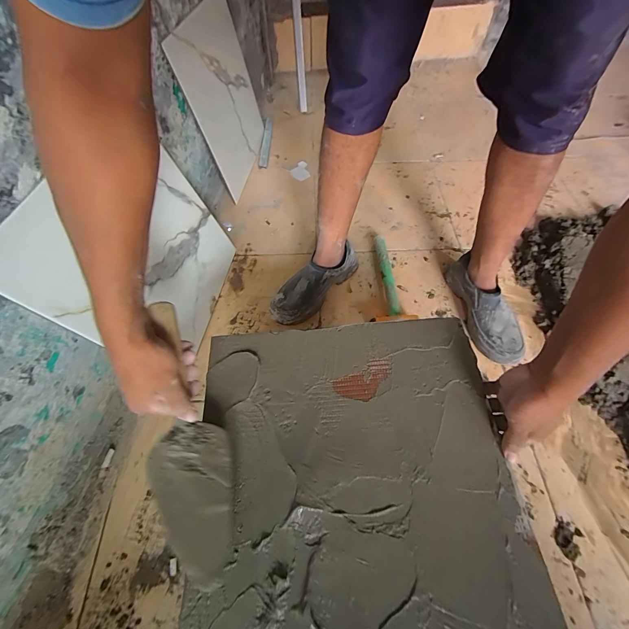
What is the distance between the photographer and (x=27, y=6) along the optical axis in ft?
0.63

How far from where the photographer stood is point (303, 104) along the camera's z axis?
1.22 meters

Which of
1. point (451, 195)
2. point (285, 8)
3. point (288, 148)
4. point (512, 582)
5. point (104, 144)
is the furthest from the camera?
point (285, 8)

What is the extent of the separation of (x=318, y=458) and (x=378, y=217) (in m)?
0.74

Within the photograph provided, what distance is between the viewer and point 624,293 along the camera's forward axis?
266 millimetres

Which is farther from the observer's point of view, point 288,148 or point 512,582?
point 288,148

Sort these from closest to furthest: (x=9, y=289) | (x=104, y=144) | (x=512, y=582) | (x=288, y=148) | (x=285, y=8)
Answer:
(x=104, y=144), (x=512, y=582), (x=9, y=289), (x=288, y=148), (x=285, y=8)

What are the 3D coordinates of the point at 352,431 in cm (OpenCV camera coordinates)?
(5.2, 15.8, 41.0)

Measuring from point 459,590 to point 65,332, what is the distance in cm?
64.6

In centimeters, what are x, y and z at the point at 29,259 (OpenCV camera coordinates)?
(-38.3, -7.4, 40.8)

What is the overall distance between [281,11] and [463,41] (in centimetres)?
85.7

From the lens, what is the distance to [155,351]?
320mm

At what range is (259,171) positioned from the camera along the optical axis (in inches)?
40.95

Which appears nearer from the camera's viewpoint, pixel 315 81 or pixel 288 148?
pixel 288 148

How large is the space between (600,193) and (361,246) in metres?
0.81

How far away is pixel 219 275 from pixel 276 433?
1.626 feet

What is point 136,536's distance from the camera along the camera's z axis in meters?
0.54

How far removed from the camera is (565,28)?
0.38 meters

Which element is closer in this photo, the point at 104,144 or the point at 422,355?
the point at 104,144

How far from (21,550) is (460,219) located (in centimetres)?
118.6

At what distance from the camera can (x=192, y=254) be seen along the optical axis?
27.17 inches

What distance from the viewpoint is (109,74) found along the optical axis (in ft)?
0.75

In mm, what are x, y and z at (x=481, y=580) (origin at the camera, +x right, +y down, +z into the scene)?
(181, 288, 329)
